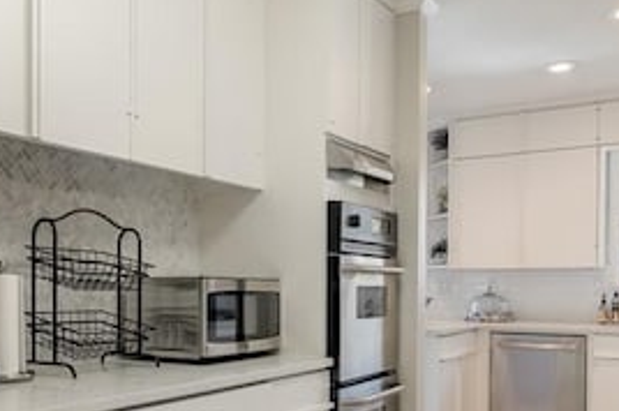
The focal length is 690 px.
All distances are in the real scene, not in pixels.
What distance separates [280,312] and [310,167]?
60 cm

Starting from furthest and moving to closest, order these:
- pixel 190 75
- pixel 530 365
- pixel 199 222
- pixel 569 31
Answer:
pixel 530 365 > pixel 569 31 > pixel 199 222 > pixel 190 75

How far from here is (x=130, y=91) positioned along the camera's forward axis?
220 cm

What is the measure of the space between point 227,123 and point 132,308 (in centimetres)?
80

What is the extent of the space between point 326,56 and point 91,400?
1752 mm

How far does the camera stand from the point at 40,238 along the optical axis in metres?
2.23

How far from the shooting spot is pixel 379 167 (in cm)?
320

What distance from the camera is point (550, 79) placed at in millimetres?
4714

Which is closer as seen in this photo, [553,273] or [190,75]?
[190,75]

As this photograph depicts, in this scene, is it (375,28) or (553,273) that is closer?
(375,28)

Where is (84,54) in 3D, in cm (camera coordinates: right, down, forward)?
(-67, -44, 203)

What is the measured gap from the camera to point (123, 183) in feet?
8.53

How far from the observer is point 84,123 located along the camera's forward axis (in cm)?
201

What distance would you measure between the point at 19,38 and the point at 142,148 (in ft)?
1.76

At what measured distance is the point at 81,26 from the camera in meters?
2.04

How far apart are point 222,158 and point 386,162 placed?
934 millimetres

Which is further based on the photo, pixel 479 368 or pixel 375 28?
pixel 479 368

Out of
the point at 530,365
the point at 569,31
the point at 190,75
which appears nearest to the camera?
the point at 190,75

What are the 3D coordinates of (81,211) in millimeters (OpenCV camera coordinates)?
(-812, 22, 2367)

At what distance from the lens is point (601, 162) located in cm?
506

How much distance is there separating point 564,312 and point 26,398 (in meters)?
4.62

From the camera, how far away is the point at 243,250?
114 inches

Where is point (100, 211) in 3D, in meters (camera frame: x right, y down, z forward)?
(-0.78, 0.02, 2.48)
